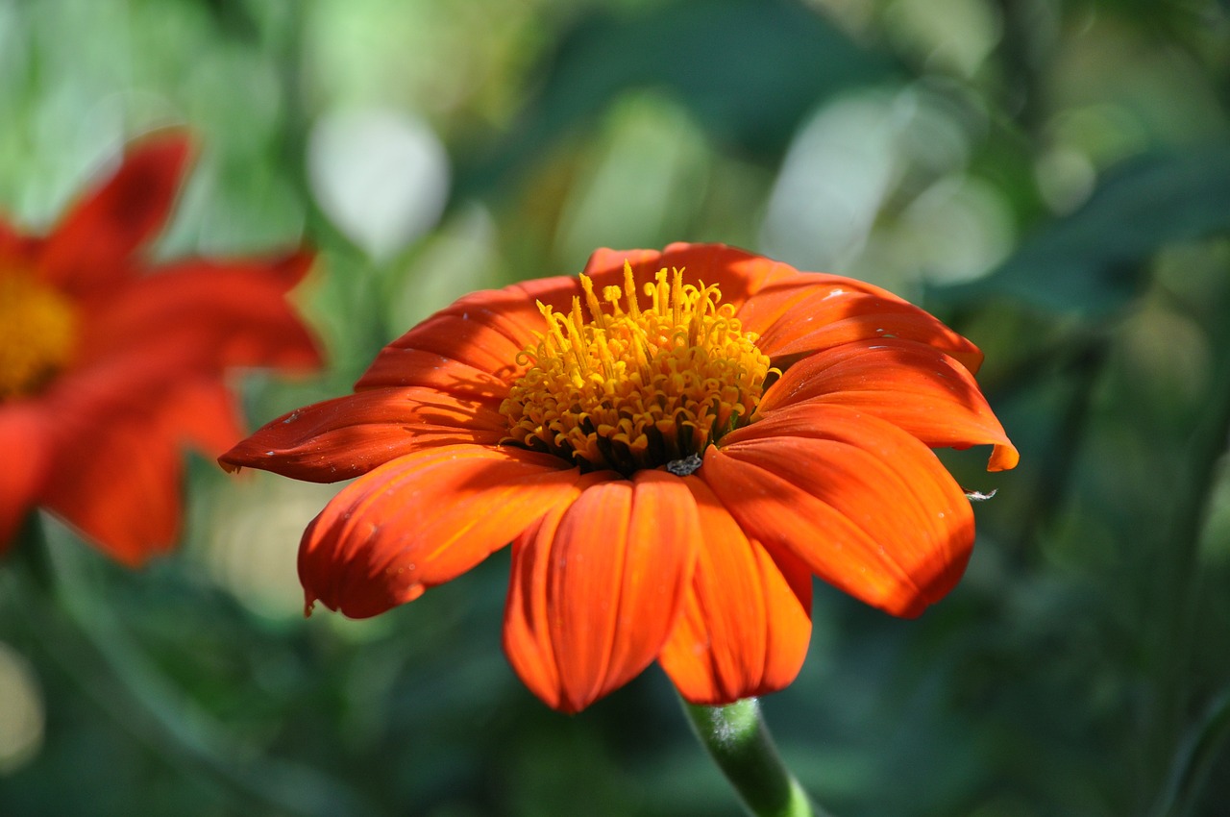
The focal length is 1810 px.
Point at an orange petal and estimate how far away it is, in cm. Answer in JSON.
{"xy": [364, 432], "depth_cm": 15.9}
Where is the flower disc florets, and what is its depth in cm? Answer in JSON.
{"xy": [637, 378], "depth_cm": 16.4}
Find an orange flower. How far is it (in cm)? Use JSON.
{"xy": [652, 465], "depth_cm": 16.2}
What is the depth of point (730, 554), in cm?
14.2
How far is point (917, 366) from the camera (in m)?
0.153
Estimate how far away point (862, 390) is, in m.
0.153
